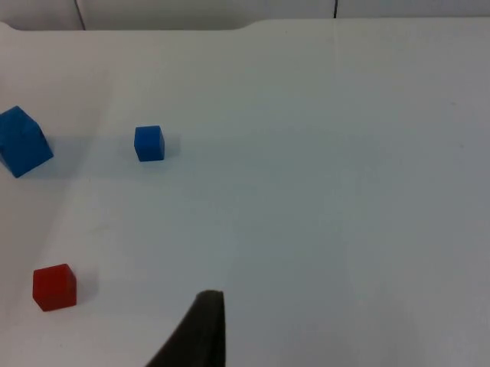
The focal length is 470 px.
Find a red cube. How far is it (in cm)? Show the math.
Location: (53, 287)
Edge pixels: (49, 266), (59, 309)
Span in the image = √((59 − 49)² + (309 − 266)²) = 44 px
Real span ≈ 4.0 cm
Depth = focal length × real span / span in the image = 470 × 4.0 / 44 = 42.7 cm
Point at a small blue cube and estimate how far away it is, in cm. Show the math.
Location: (149, 142)
Edge pixels: (148, 126), (150, 161)
Span in the image = √((150 − 148)² + (161 − 126)²) = 35 px
Real span ≈ 4.0 cm
Depth = focal length × real span / span in the image = 470 × 4.0 / 35 = 53.7 cm
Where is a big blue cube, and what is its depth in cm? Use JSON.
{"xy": [22, 142], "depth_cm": 51.5}
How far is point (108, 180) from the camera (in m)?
0.532
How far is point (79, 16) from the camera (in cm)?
74.2
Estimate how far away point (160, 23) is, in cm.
74.9
